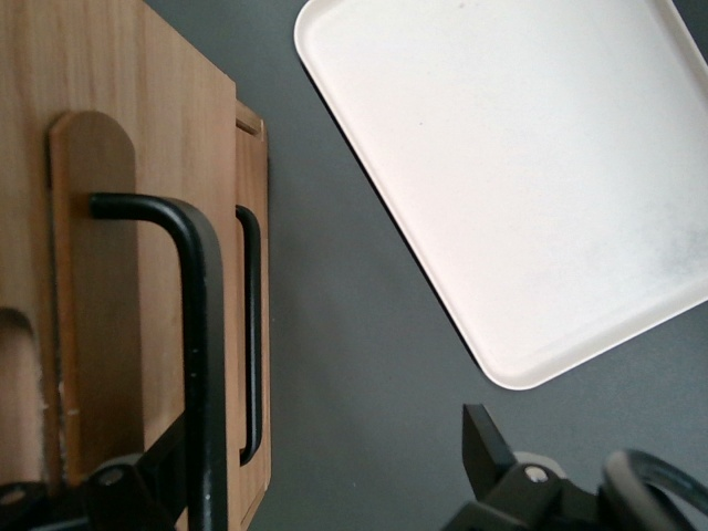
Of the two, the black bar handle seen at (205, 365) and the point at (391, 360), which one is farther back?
My answer is the point at (391, 360).
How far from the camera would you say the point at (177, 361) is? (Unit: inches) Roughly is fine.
The depth is 7 in.
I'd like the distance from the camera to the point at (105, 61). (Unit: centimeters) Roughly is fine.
I'd estimate 13 cm.
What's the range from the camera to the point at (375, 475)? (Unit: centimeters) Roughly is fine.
Around 40 cm.
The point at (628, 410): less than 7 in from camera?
no
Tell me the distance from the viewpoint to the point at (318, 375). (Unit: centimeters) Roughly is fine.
Its depth is about 40 cm.
